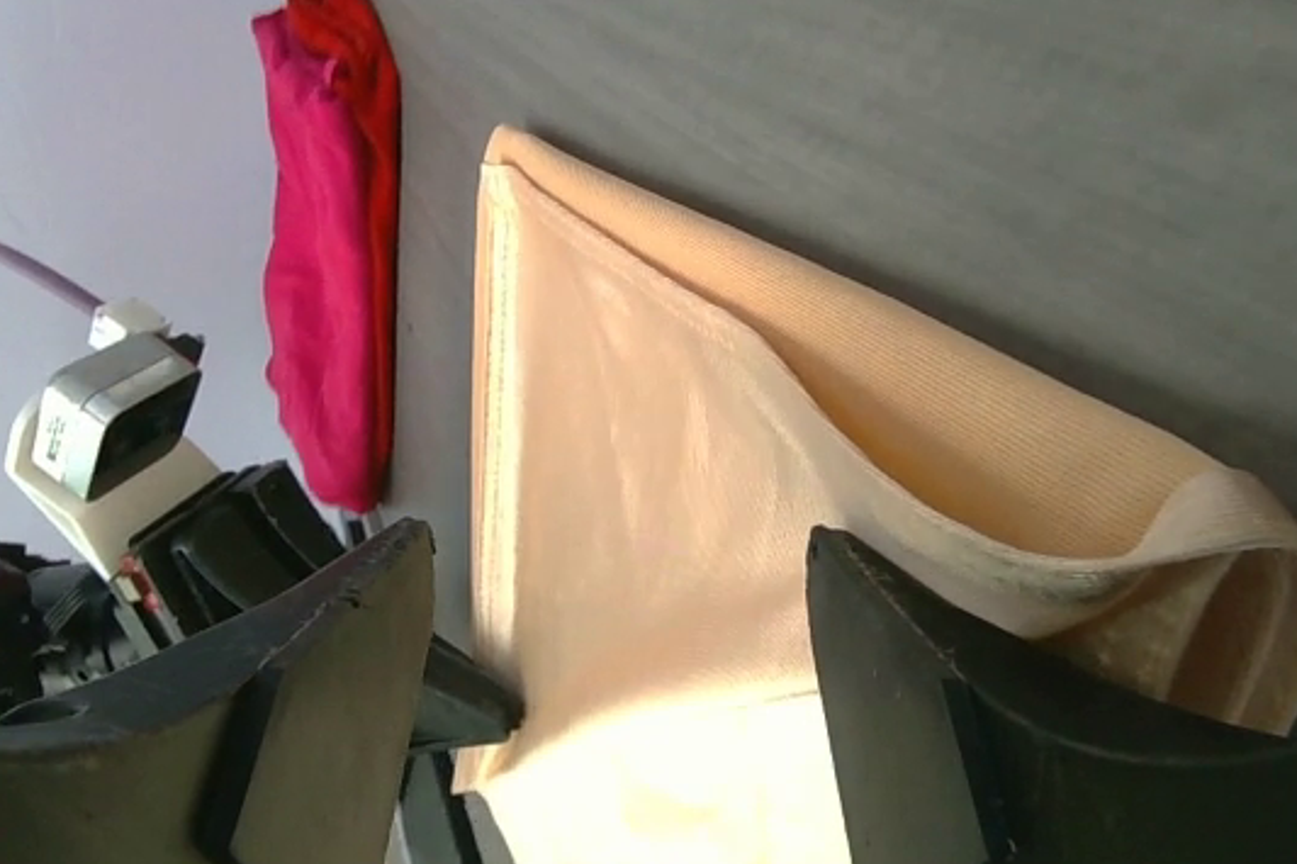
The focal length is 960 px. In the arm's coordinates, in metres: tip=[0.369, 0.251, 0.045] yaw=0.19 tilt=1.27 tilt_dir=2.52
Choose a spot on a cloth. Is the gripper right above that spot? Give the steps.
Cloth: at (692, 395)
Where the gripper would land: (787, 530)
Error right in the picture ≈ -0.034 m
Error up in the picture ≈ 0.021 m
Picture right, in the arm's axes = (cos(yaw), sin(yaw)) = (cos(0.19), sin(0.19)) = (0.982, 0.189)
Picture up, in the arm's axes = (-sin(yaw), cos(yaw)) = (-0.189, 0.982)
Move = error right × picture right + error up × picture up = -0.034 × (0.982, 0.189) + 0.021 × (-0.189, 0.982) = (-0.037, 0.014) m
Goal = tip + move = (0.369, 0.251) + (-0.037, 0.014) = (0.332, 0.265) m
Length of the move = √((-0.037)² + 0.014²) = 0.040 m
Lined up (within 0.02 m)? 0.040 ≥ 0.02, so no
